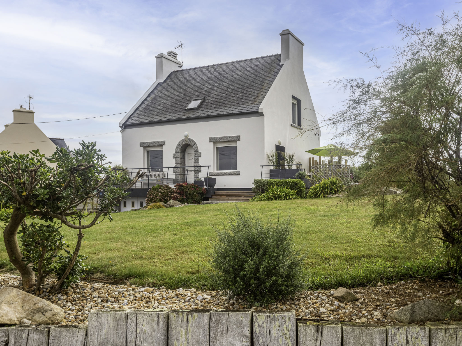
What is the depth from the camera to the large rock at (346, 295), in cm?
318.6
